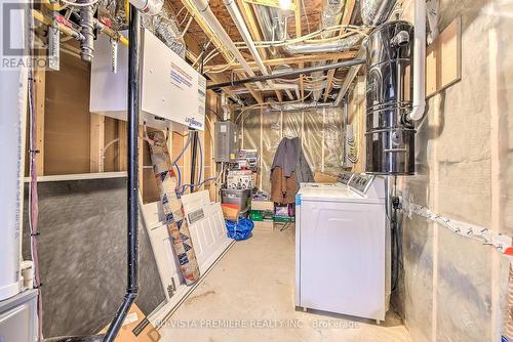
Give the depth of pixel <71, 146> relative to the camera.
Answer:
5.6 ft.
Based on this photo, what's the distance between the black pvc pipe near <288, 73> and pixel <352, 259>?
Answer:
6.5 ft.
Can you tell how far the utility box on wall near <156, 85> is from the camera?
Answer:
5.4 ft.
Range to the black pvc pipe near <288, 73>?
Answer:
9.6 ft.
